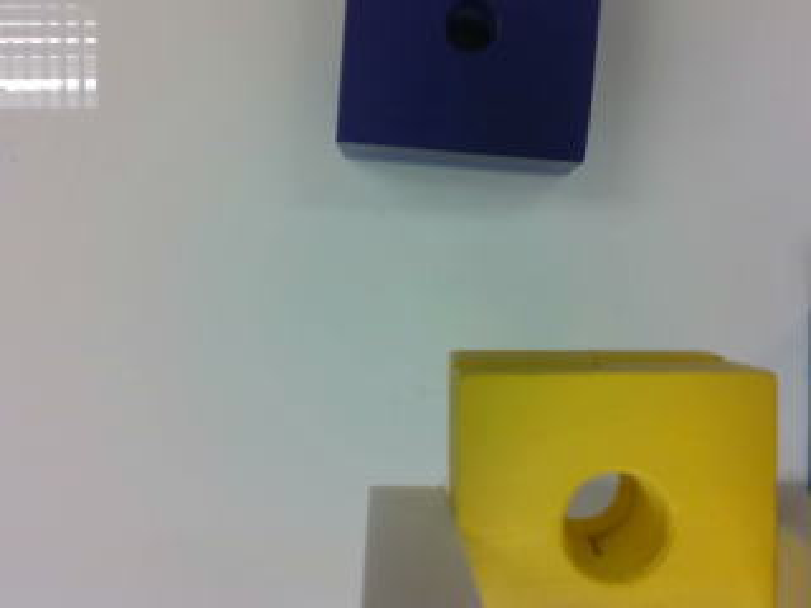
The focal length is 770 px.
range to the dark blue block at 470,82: 246 millimeters
